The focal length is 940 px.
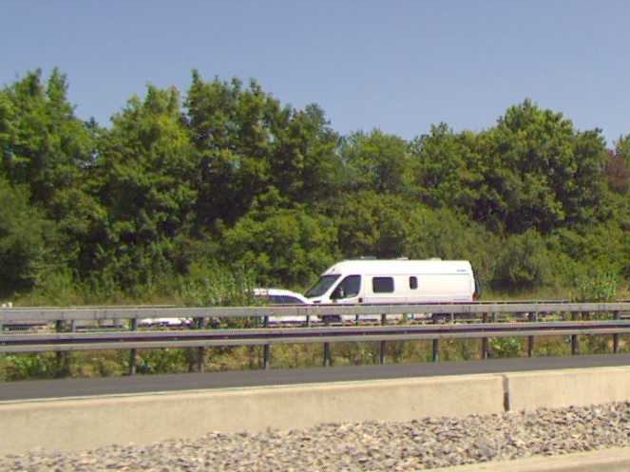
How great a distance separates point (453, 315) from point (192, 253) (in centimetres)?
2806

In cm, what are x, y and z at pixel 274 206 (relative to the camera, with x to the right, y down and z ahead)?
(-207, -151, 5129)

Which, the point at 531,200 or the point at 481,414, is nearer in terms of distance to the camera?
the point at 481,414

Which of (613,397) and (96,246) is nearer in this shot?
(613,397)

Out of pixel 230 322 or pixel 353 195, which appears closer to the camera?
pixel 230 322

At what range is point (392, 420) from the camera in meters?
5.19

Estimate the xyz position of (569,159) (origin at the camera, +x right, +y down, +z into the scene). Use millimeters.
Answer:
(16046, -4655, 57398)

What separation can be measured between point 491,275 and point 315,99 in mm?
26520

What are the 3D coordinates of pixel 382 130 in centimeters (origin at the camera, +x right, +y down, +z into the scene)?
(451, -664, 6127)

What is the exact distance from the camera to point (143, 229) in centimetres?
5057

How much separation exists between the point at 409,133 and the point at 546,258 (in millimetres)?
11266

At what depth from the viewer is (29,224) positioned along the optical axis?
4838 centimetres

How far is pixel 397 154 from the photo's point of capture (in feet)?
182

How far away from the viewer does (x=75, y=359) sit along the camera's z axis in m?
19.4

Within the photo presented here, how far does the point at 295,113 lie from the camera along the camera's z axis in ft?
172

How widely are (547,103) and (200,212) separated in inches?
939

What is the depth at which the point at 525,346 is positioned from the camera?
2194 centimetres

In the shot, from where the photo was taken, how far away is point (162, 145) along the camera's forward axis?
164 ft

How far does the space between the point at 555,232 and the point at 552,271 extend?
2.97 m

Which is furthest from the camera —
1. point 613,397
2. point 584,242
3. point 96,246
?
point 584,242

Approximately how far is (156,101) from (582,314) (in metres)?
38.0

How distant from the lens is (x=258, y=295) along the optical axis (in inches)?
836

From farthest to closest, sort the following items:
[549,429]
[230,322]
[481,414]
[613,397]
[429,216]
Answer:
[429,216] → [230,322] → [613,397] → [481,414] → [549,429]
